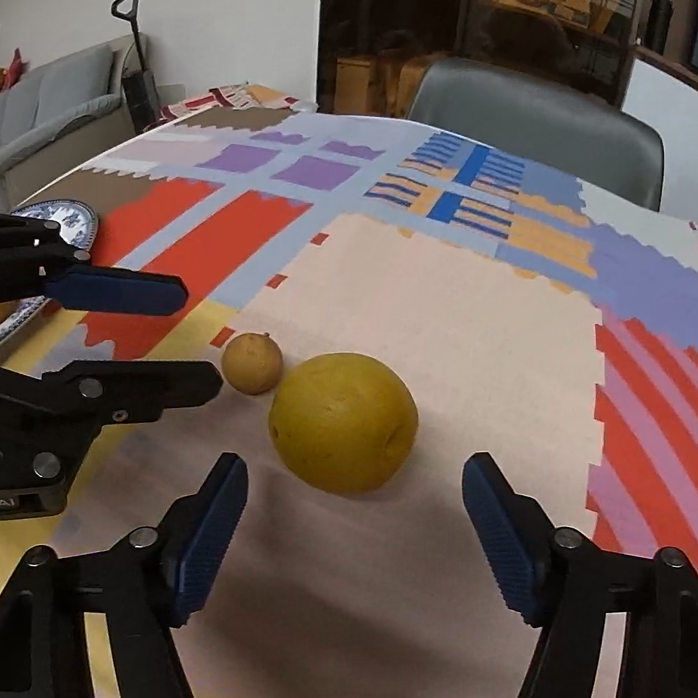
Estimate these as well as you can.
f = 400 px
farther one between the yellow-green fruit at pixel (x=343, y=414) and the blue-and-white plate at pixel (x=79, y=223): The blue-and-white plate
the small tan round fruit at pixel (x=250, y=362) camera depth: 16 centimetres
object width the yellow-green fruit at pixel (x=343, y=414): 5 centimetres
